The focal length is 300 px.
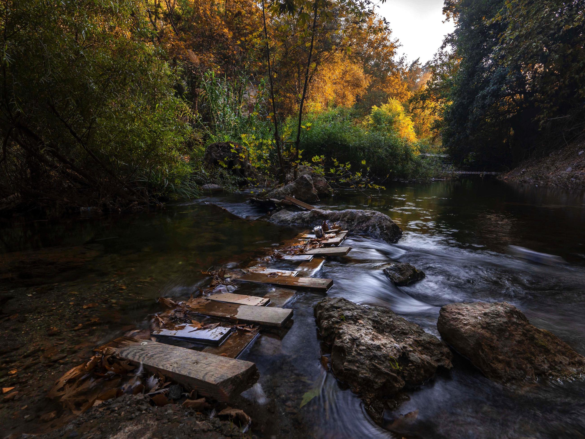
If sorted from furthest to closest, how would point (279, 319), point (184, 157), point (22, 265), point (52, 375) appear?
point (184, 157), point (22, 265), point (279, 319), point (52, 375)

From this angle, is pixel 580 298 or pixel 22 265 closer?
pixel 580 298

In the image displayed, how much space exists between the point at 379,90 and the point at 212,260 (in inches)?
1916

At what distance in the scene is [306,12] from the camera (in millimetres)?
7714

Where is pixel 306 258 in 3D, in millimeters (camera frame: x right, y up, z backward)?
(203, -555, -4175)

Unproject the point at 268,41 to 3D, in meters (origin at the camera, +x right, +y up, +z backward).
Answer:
(-0.60, 4.50, -7.54)

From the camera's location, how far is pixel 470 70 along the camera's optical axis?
1935cm

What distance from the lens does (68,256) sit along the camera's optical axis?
13.9 ft

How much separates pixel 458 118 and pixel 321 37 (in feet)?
56.4

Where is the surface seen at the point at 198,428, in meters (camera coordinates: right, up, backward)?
(-0.42, -0.94, -1.36)

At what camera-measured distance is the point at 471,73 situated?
19422 millimetres

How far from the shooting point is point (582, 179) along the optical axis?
507 inches

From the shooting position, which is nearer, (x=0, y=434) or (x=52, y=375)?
(x=0, y=434)

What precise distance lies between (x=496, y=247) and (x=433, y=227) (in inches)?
65.4

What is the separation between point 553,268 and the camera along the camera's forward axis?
3.93 metres

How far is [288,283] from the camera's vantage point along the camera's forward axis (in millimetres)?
3239

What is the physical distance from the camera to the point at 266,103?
14120 mm

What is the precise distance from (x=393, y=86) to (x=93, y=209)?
4526cm

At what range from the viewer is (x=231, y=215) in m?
7.52

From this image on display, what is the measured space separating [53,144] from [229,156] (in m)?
6.13

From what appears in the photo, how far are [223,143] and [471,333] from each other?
11.5 meters

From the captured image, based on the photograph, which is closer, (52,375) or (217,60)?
(52,375)

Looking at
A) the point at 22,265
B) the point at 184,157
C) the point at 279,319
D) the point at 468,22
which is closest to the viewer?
the point at 279,319
